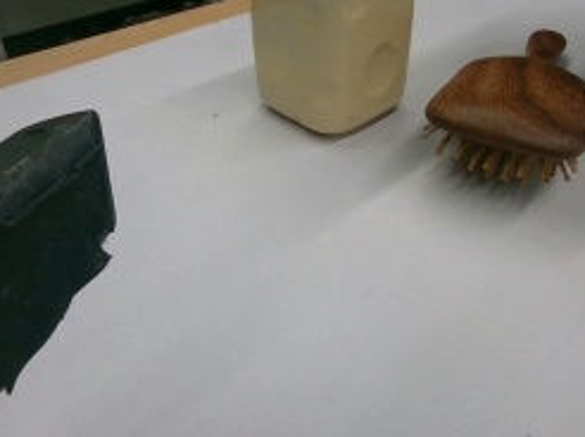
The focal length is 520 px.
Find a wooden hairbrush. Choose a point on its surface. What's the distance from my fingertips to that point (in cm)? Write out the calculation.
Where the fingertips would meet: at (369, 161), depth ≈ 11.2 cm
Wooden hairbrush: at (510, 108), depth ≈ 26.0 cm
Forward = object depth - fingertip depth = 26.0 - 11.2 = 14.8 cm
Right of the fingertips ≈ 8.4 cm
Down from the fingertips ≈ -2.4 cm
Distance = sqrt(forward^2 + right^2 + down^2) = sqrt(14.8^2 + 8.4^2 + (-2.4)^2) = 17.2 cm
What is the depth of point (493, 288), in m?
0.233
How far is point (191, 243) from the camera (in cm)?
25.4
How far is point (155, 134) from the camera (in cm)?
33.7
